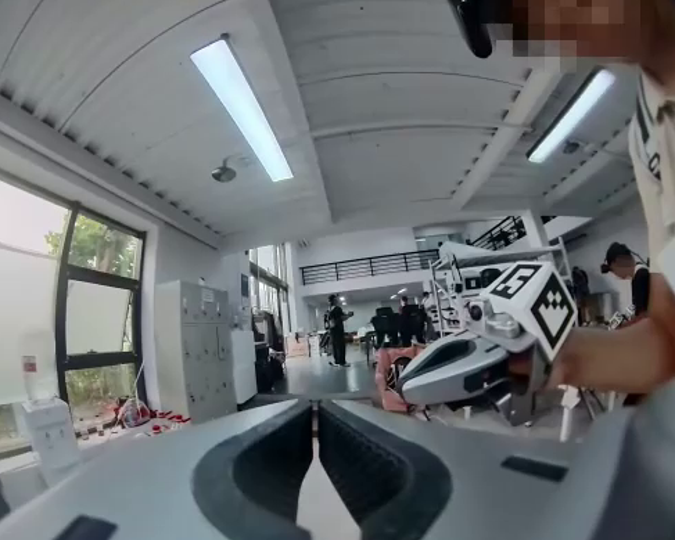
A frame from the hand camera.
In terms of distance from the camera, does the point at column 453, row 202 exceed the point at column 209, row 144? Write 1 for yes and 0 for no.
1

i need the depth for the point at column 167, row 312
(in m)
1.7 m

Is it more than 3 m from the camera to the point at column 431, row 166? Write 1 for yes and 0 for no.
0

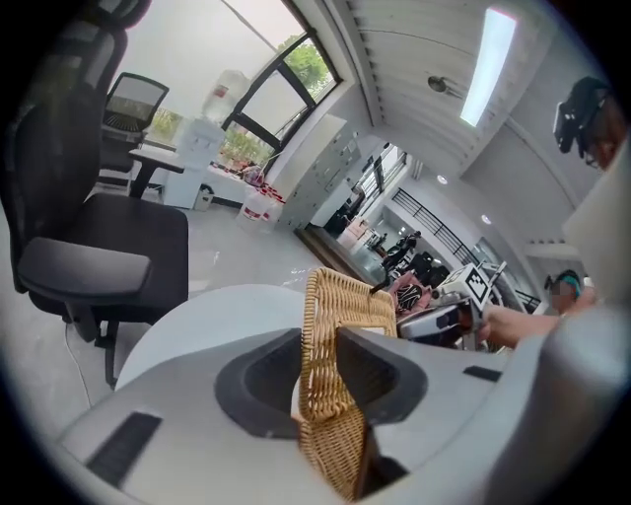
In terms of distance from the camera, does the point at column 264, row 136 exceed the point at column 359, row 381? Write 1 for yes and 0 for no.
1

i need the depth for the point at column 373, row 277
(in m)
3.0 m

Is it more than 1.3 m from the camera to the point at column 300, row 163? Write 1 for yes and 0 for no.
1

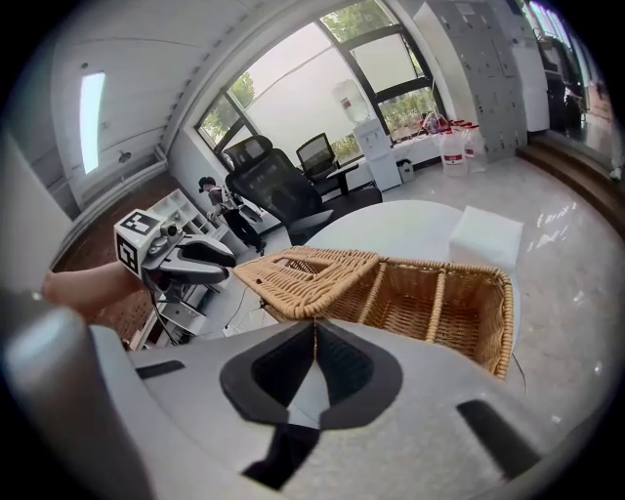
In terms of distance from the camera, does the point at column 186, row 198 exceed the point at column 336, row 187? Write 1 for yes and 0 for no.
1

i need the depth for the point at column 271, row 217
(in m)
2.8 m

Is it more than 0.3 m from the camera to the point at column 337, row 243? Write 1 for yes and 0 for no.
1

